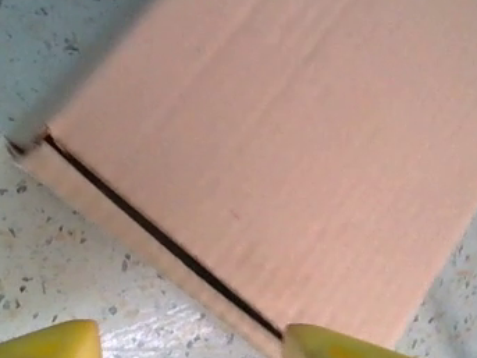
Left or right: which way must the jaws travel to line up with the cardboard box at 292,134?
Right.
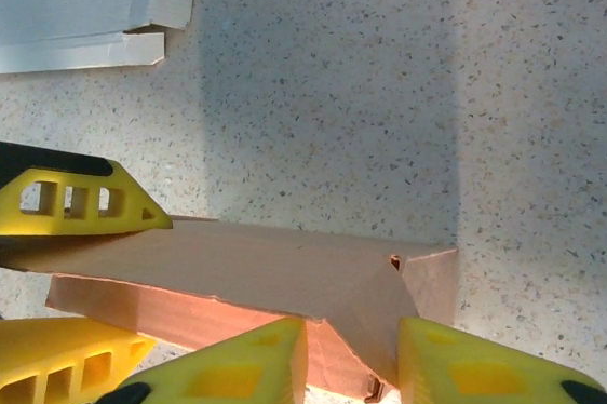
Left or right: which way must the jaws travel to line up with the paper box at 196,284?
Left.
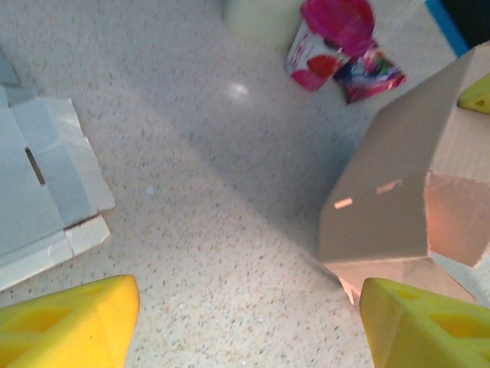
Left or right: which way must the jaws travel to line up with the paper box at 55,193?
Left.
